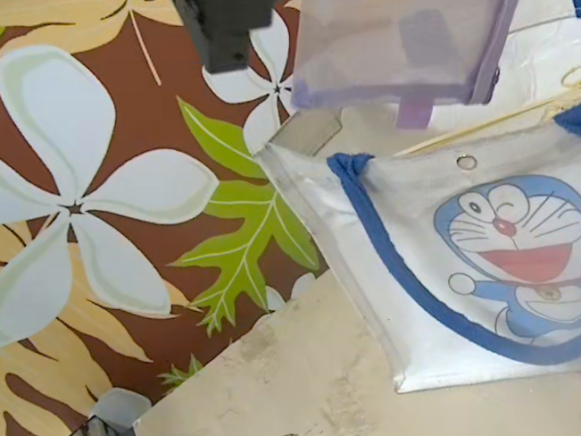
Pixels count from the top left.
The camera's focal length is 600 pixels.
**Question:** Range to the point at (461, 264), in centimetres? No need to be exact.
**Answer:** 45 cm

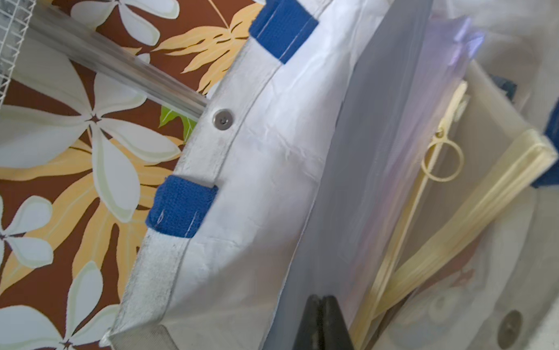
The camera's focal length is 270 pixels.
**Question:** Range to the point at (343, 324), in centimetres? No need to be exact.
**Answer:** 8 cm

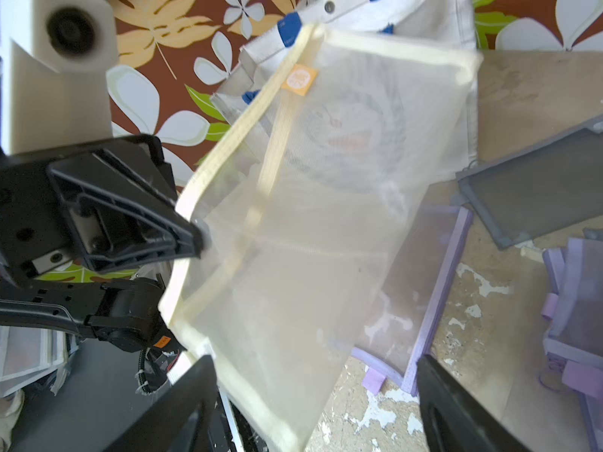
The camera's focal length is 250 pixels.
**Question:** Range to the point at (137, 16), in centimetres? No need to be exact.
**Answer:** 48 cm

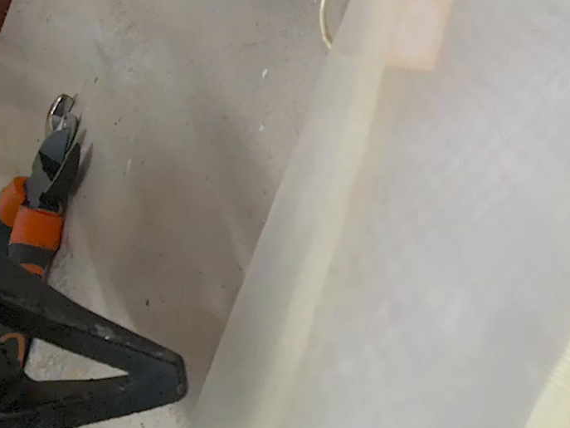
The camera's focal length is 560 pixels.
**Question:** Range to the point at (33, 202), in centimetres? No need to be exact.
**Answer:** 35 cm

